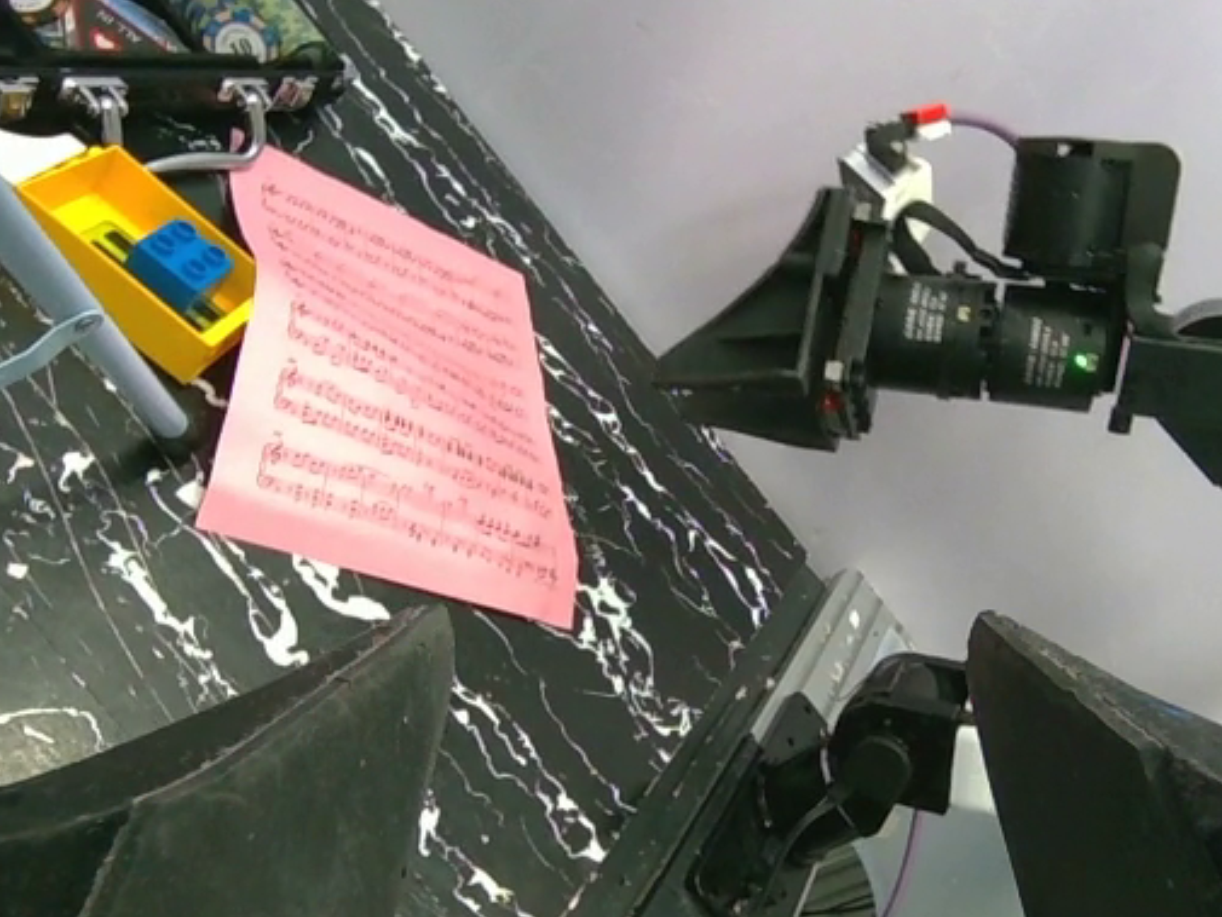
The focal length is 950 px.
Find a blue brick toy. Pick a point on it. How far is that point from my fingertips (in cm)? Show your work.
Where the fingertips would meet: pixel (708, 634), depth ≈ 14.9 cm
Blue brick toy: pixel (175, 262), depth ≈ 42.6 cm
Forward = object depth − fingertip depth = 42.6 − 14.9 = 27.7 cm
Right of the fingertips ≈ -24.6 cm
Down from the fingertips ≈ -13.4 cm
Straight-line distance = √(forward² + right² + down²) = √(27.7² + (-24.6)² + (-13.4)²) = 39.4 cm
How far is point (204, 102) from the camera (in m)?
0.521
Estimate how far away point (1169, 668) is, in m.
0.761
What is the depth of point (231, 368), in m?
0.465
